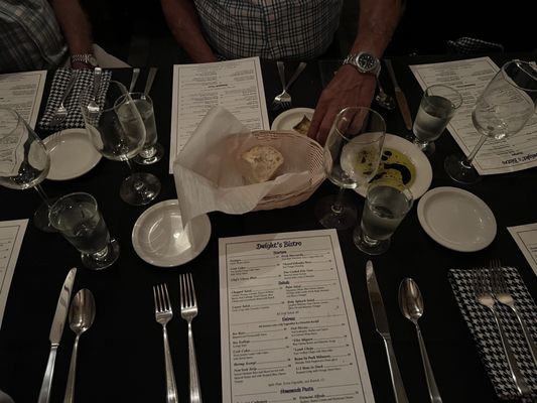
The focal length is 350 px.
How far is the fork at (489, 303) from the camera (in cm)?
67.9
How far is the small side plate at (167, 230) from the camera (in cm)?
77.2
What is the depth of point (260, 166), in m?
0.85
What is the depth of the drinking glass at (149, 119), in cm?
92.6
